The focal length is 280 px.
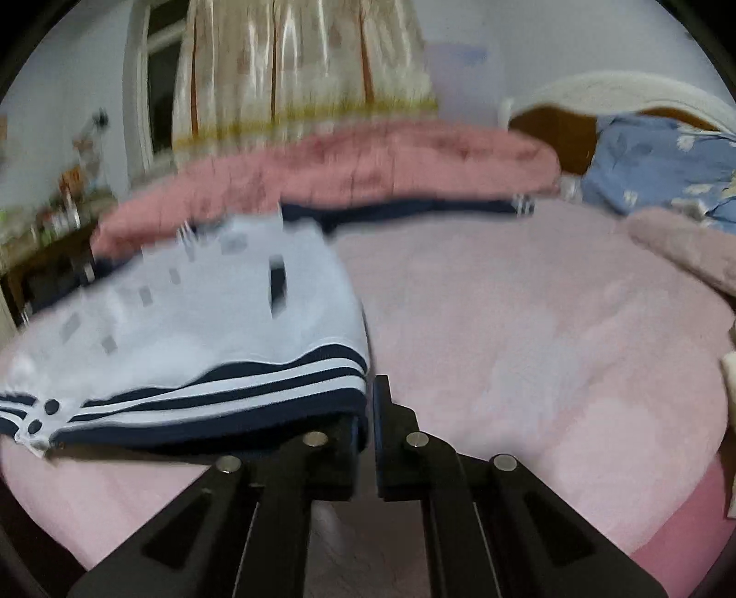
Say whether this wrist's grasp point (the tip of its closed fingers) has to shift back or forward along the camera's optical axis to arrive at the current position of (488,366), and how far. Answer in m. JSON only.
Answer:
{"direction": "forward", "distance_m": 0.034}

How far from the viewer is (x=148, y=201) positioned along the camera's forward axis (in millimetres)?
623

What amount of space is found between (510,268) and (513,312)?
4.10 inches

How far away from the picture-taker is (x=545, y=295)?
231mm

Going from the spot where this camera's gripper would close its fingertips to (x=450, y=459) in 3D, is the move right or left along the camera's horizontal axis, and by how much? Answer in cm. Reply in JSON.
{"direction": "right", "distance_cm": 2.3}

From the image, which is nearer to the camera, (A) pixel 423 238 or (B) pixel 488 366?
(B) pixel 488 366

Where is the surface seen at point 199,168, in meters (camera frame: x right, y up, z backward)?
(-0.595, 0.507, -0.791)

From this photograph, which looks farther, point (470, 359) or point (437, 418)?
point (470, 359)

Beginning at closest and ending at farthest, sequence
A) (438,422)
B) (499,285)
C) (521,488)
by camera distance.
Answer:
(521,488) < (438,422) < (499,285)

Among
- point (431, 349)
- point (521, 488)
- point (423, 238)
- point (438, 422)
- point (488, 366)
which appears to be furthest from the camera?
point (423, 238)

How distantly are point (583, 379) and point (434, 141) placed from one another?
2.961 ft

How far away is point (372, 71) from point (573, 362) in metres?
1.466

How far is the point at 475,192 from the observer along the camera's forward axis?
677 millimetres

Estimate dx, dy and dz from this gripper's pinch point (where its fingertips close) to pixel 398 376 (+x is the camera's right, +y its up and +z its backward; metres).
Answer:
(0.018, -0.004, -0.037)

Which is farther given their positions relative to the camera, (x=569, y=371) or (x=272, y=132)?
(x=272, y=132)

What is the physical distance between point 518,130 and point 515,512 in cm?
162.5

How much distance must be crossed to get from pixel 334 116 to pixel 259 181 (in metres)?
0.589

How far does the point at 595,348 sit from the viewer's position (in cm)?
15.7

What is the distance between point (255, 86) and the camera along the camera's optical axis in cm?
100.6

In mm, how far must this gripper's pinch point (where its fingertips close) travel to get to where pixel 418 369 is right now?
52

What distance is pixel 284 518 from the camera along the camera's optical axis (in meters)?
0.049

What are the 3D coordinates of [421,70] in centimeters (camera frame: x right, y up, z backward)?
(27.5, 118.1, -100.2)

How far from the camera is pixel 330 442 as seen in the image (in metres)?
0.081

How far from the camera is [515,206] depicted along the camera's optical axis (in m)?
0.552

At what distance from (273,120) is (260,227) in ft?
3.027

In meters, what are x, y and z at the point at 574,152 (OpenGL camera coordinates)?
(0.836, 0.631, -0.770)

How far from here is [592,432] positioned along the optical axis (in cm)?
10.5
